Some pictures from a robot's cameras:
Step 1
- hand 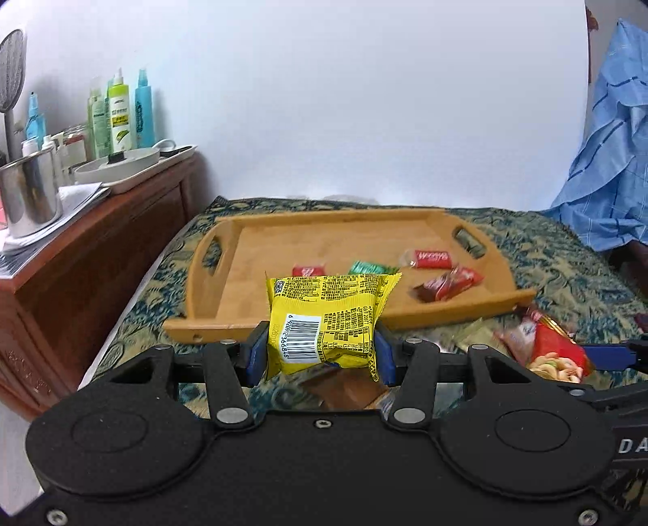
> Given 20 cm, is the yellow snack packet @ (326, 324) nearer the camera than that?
yep
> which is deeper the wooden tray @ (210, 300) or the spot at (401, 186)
spot at (401, 186)
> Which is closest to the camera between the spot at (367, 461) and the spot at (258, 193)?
spot at (367, 461)
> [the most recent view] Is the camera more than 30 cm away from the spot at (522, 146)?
yep
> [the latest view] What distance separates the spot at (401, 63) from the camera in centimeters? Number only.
52.9
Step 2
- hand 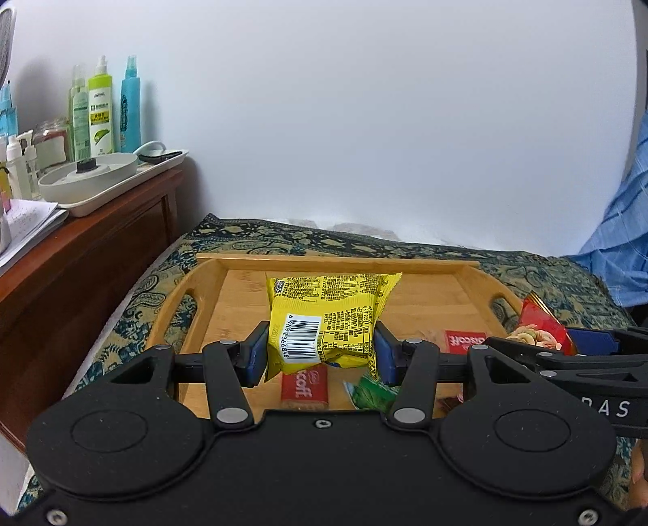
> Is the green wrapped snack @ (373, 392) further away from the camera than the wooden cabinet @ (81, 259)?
nope
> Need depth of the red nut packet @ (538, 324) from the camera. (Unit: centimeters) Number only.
15.6
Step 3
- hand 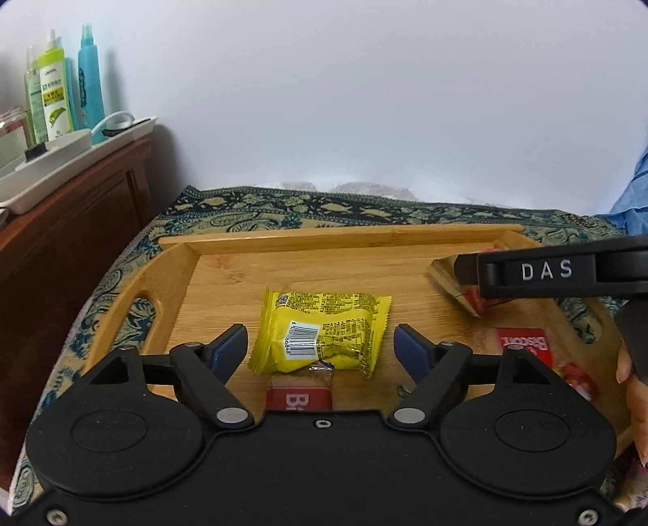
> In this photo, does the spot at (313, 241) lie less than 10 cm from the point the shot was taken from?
nope
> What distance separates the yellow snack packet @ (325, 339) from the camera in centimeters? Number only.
16.2
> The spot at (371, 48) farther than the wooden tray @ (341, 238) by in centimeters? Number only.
7.6
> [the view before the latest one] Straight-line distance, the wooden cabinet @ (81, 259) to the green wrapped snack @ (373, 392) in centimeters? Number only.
31.8
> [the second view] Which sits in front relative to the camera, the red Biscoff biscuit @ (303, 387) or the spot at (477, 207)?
red Biscoff biscuit @ (303, 387)
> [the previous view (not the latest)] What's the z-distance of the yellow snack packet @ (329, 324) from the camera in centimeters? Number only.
13.8
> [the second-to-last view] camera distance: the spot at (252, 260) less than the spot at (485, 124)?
yep
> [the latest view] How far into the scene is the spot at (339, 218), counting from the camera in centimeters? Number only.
33.9
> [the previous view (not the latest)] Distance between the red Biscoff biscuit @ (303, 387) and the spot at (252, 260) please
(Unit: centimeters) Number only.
18.6
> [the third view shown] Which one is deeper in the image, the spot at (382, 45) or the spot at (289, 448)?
spot at (382, 45)
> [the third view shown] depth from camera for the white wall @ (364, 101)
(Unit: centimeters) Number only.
39.3
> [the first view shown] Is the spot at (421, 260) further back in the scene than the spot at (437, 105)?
nope
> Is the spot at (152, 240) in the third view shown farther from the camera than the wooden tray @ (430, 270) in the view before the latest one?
nope
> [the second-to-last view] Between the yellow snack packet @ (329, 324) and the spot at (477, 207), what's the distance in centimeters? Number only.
52.0
